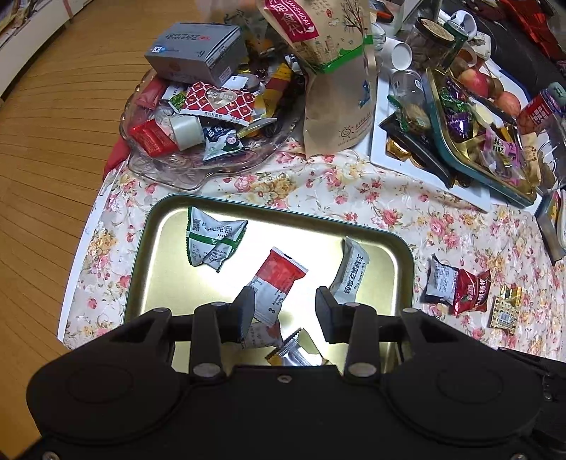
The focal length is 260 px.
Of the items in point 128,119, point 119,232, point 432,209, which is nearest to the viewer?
point 119,232

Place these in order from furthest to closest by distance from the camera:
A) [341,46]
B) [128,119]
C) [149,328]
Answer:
[128,119]
[341,46]
[149,328]

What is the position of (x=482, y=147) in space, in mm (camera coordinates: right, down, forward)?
(322, -135, 327)

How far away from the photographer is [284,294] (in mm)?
277

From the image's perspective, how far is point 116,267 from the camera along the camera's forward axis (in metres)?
0.266

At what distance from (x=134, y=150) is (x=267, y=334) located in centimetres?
27.9

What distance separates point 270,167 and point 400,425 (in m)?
0.309

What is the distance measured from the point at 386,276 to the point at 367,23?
340 millimetres

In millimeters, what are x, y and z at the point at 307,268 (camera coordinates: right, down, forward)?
(25, 43, 303)

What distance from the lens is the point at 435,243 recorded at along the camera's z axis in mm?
332

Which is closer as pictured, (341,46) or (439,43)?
(341,46)

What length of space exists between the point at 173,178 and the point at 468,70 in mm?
613

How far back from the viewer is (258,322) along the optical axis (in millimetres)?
271

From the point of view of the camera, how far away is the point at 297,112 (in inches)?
13.00

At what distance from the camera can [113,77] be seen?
1.098 m

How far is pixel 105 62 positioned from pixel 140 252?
66.19 inches

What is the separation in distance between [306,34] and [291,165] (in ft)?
0.551

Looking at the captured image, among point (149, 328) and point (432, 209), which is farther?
point (432, 209)

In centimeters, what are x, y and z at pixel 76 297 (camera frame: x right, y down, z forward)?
(-26.8, 8.5, 25.1)

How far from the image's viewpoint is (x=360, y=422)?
4.3 centimetres

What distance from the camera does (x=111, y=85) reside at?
3.564 ft

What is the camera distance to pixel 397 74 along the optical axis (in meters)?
0.367
